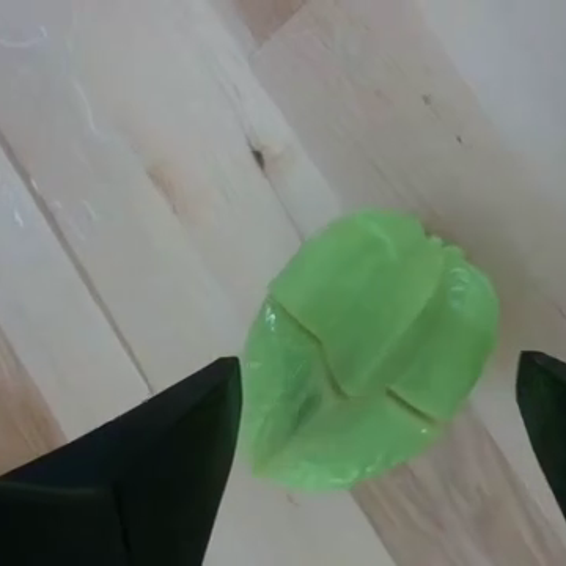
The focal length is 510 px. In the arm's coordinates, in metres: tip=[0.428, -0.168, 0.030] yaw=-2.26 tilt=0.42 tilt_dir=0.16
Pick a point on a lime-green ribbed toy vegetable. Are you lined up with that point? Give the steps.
Lime-green ribbed toy vegetable: at (371, 338)
Going straight down, the gripper lands at: (379, 373)
Offset right in the picture ~ -0.002 m
Offset up in the picture ~ 0.007 m
Picture right, in the arm's axes = (cos(yaw), sin(yaw)) = (cos(-2.26), sin(-2.26)) = (-0.636, -0.772)
Picture up, in the arm's axes = (-sin(yaw), cos(yaw)) = (0.772, -0.636)
Move = offset right * picture right + offset up * picture up = -0.002 * (-0.636, -0.772) + 0.007 * (0.772, -0.636) = (0.007, -0.003) m
Target = tip + move = (0.428, -0.168) + (0.007, -0.003) = (0.435, -0.171) m
Length of the move = sqrt(0.007**2 + (-0.003)**2) = 0.008 m
Lined up (within 0.02 m)? 0.008 < 0.02, so yes
